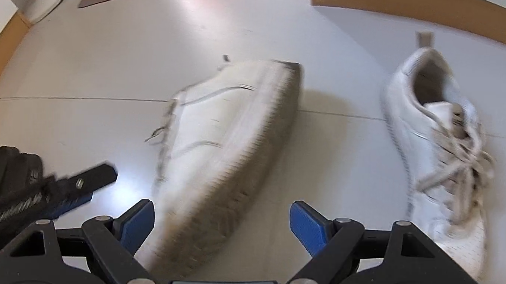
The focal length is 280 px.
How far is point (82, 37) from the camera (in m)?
0.595
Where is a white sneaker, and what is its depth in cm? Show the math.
Position in the image: (226, 127)
Opposite edges: (162, 149), (260, 183)
Span in the image = √((260 - 162)² + (183 - 149)²) = 104 px
True span ≈ 11.3 cm
Distance from the camera = focal length × true span / span in the image = 280 × 11.3 / 104 = 30.4 cm
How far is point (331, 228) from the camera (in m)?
0.094
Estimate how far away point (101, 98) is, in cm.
47.3
